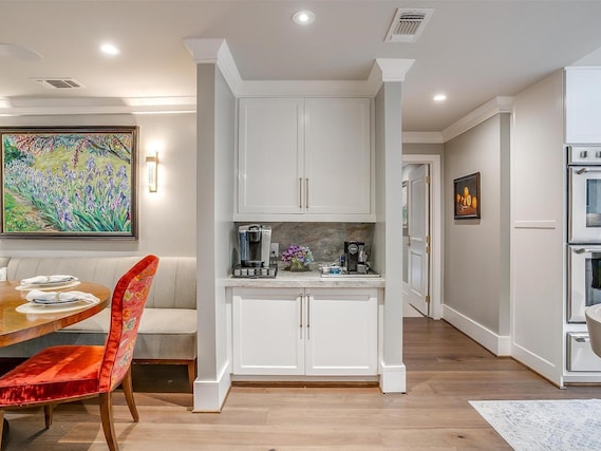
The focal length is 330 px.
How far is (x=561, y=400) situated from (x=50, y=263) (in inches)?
176

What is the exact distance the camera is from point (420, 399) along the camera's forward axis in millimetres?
2408

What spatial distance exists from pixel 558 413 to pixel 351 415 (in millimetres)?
1394

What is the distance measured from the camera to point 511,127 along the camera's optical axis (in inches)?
124

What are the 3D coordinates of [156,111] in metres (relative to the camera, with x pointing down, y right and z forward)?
(-1.14, -1.43, 3.36)

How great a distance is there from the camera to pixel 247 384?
2.66 meters

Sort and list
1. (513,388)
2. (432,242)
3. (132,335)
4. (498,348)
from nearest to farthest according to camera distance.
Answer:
(132,335) < (513,388) < (498,348) < (432,242)

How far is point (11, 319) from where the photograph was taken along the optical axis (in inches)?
63.8

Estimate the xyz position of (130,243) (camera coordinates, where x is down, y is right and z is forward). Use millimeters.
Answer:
(183, -1732, 3440)

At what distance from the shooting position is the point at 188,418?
222 centimetres

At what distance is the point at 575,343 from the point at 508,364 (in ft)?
2.10

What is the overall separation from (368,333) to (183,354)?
1.42m

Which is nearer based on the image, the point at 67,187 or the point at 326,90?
the point at 326,90

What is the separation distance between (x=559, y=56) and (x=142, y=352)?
148 inches

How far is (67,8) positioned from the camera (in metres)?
1.91

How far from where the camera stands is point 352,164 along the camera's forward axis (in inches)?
112

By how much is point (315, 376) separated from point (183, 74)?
268cm

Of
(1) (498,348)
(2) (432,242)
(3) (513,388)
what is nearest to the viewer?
(3) (513,388)

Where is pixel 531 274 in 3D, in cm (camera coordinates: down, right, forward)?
(43, 203, 289)

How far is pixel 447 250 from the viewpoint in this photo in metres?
4.31

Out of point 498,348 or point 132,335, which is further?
point 498,348

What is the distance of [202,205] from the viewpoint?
2309mm

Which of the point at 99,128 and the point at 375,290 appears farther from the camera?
the point at 99,128
